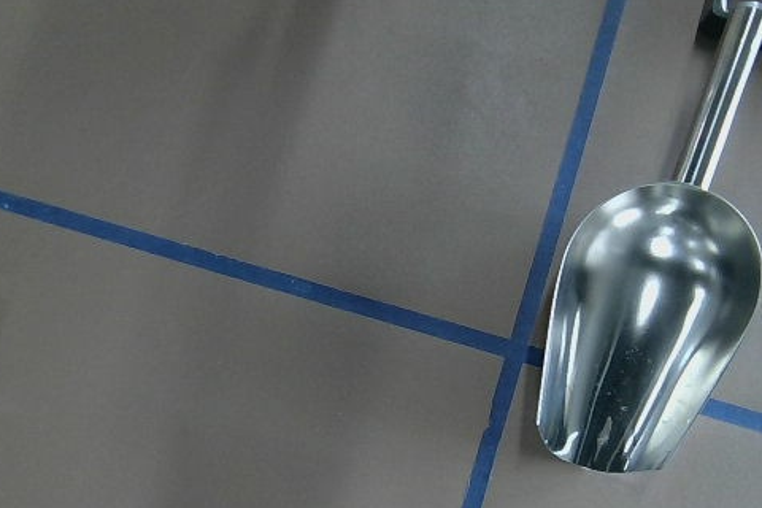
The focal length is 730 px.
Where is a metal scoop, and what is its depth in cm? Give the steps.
Position in the image: (659, 281)
Edges: (606, 203), (761, 280)
Apparent span = √((761 - 606)² + (280 - 203)²) = 173 px
Physical span ≈ 8.3 cm
Depth = focal length · physical span / apparent span = 730 · 8.3 / 173 = 35.0 cm
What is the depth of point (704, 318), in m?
0.355
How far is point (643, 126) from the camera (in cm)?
40.5
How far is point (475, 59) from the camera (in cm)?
40.8
